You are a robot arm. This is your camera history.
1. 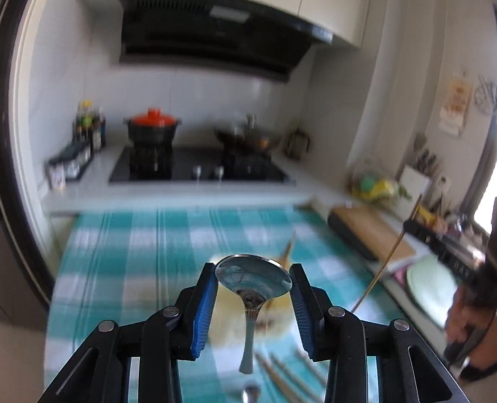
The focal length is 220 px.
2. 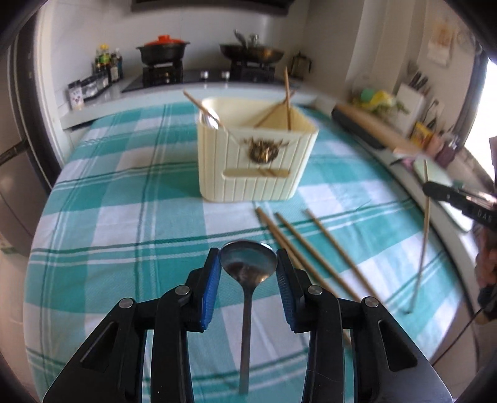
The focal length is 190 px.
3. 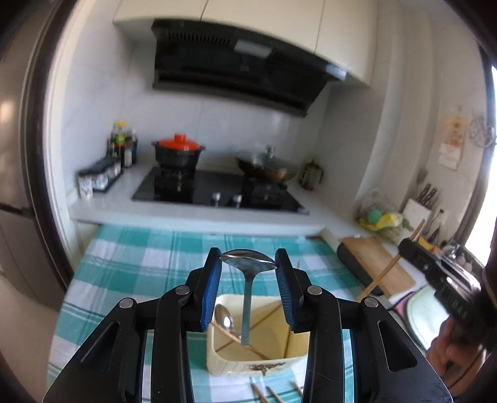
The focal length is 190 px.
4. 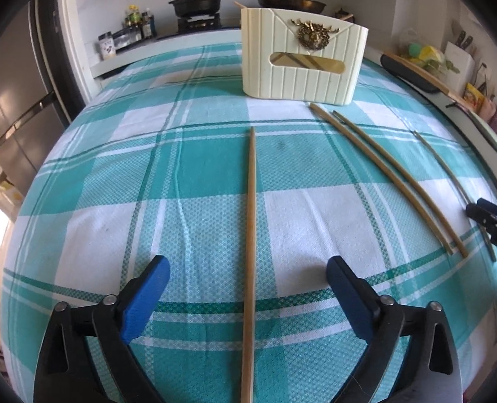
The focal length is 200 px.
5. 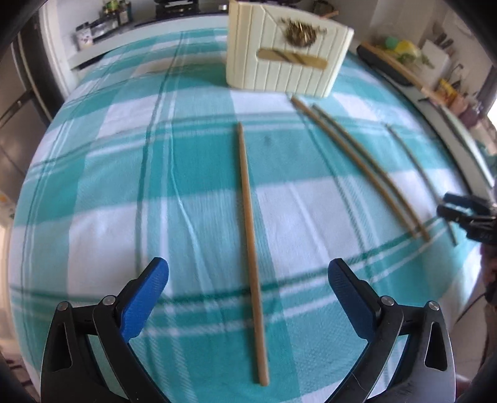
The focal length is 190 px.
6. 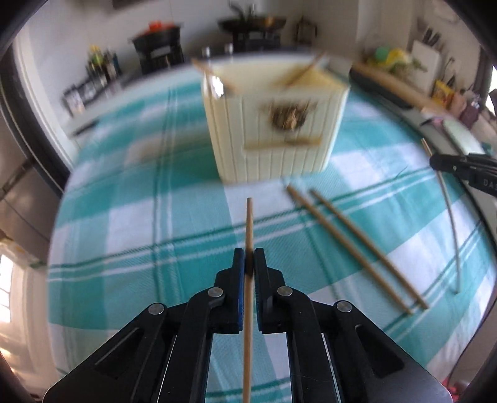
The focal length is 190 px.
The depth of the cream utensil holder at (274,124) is 18.6 cm.
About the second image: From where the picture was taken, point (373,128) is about 48.9 cm away.
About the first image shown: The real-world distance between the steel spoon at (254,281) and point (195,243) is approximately 51.8 cm.
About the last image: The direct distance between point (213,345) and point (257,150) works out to 21.3 cm.
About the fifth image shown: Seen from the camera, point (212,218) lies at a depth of 14.2 cm.
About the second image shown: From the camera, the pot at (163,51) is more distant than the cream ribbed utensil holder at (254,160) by 30.7 cm.
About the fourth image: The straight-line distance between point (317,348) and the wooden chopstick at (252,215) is 9.4 cm.
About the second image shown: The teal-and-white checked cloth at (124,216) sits 24.9 cm from the camera.
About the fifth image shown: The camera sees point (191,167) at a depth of 16.1 cm.
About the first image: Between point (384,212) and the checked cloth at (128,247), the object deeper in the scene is point (384,212).
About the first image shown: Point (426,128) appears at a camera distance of 82.1 cm.
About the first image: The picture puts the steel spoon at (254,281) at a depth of 10.5 cm.
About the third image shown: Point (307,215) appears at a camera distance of 83.9 cm.
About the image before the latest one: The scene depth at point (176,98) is 21.0 cm.
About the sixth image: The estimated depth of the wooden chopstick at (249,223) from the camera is 15.1 cm.
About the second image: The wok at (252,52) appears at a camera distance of 62.7 cm.
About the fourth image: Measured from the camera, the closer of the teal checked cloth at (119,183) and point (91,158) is the teal checked cloth at (119,183).
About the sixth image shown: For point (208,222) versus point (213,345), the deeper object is point (208,222).
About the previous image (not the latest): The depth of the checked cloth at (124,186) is 14.6 cm.
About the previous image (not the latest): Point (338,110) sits 23.4 cm from the camera.
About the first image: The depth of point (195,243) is 59.6 cm.
